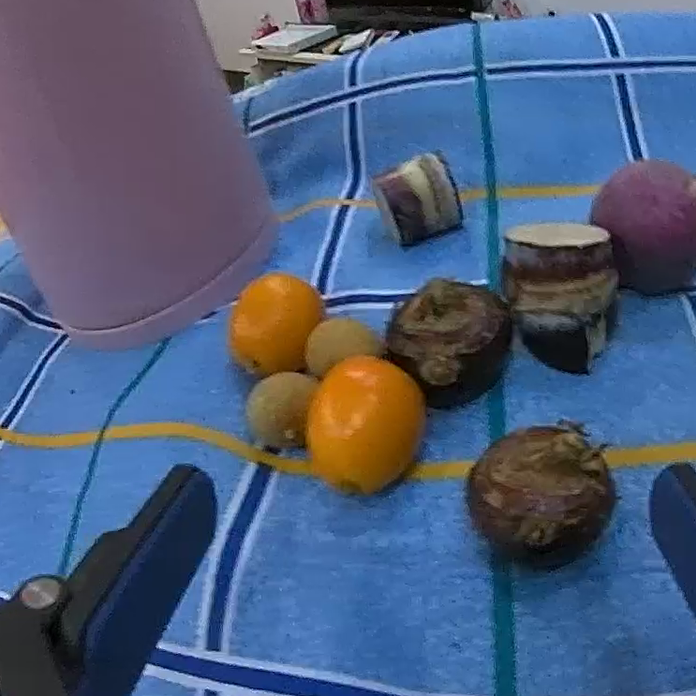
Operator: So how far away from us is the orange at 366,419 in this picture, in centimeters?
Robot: 16.0
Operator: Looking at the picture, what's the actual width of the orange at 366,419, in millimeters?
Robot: 34
